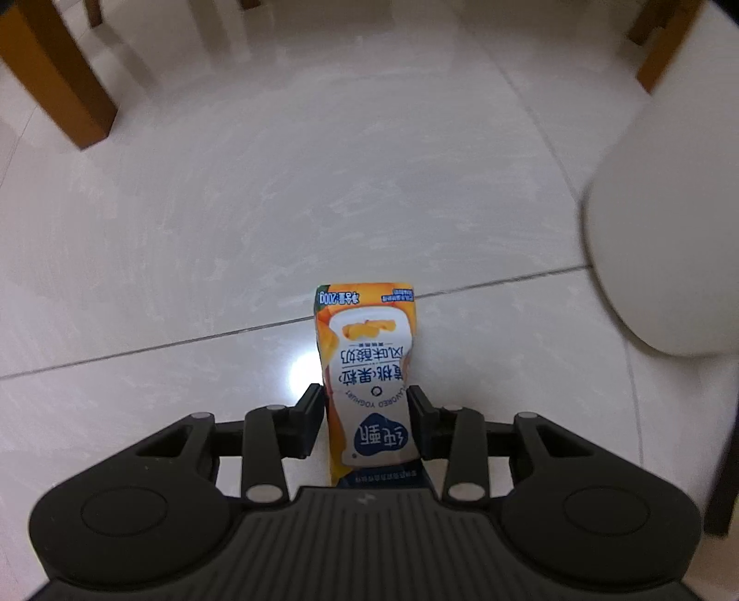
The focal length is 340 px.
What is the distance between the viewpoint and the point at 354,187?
0.264m

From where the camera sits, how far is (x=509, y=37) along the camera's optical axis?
33.1 centimetres

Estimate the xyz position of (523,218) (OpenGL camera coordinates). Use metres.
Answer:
(0.132, 0.079, -0.262)

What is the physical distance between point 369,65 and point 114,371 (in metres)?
0.393

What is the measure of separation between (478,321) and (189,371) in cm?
22.0

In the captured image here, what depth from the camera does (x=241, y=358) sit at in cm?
23.1

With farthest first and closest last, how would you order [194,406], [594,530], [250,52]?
1. [250,52]
2. [194,406]
3. [594,530]

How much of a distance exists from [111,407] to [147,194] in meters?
0.199

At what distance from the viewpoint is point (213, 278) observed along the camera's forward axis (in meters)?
0.245

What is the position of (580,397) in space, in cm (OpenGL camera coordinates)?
(17.0, -6.9, -22.9)

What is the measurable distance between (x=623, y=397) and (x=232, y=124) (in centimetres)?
44.5

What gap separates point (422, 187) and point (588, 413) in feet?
0.761

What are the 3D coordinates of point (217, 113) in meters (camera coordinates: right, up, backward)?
(-0.158, 0.206, -0.284)

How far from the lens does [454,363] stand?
23.3 cm

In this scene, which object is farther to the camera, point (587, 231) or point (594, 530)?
point (587, 231)

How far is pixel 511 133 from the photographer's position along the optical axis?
0.284 m

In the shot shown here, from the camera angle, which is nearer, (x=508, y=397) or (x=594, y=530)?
(x=594, y=530)

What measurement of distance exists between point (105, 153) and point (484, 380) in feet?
1.510

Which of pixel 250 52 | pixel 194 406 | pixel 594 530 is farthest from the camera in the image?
pixel 250 52

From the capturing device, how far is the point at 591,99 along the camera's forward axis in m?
0.308

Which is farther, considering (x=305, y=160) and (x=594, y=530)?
(x=305, y=160)

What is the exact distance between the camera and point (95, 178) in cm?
26.8

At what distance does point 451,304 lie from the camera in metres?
0.243
